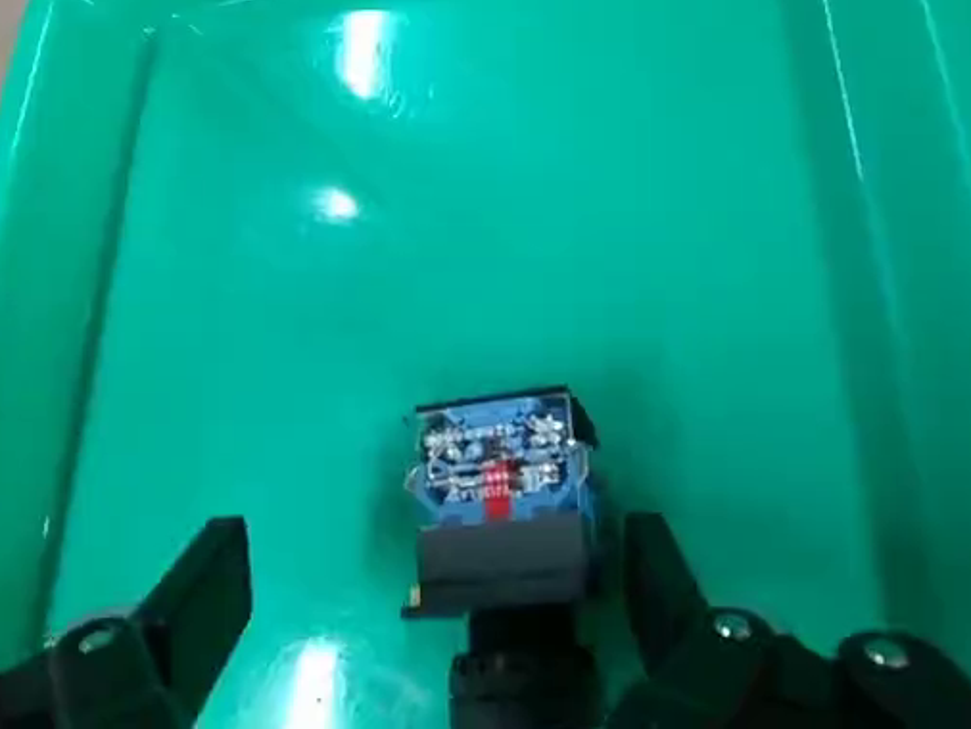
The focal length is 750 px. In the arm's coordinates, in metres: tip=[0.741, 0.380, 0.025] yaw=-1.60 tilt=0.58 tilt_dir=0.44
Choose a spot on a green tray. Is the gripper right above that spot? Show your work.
Green tray: at (444, 250)
Where the gripper would land: (443, 532)
Offset right in the picture ≈ -0.006 m
Offset up in the picture ≈ 0.072 m
Picture right, in the arm's axes = (cos(yaw), sin(yaw)) = (cos(-1.60), sin(-1.60)) = (-0.029, -1.000)
Picture up, in the arm's axes = (-sin(yaw), cos(yaw)) = (1.000, -0.029)
Move = offset right × picture right + offset up × picture up = -0.006 × (-0.029, -1.000) + 0.072 × (1.000, -0.029) = (0.072, 0.004) m
New position = tip + move = (0.741, 0.380) + (0.072, 0.004) = (0.813, 0.384) m
Distance to move = √(0.072² + 0.004²) = 0.072 m
Lined up (within 0.02 m)? 0.072 ≥ 0.02, so no
